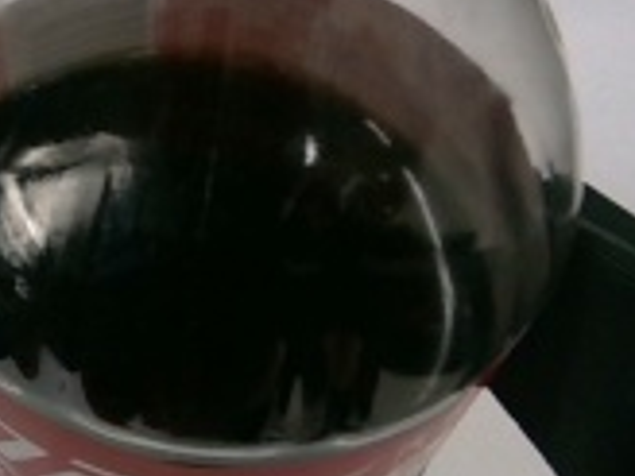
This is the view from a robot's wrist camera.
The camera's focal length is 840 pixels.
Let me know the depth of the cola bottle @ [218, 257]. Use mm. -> 65 mm
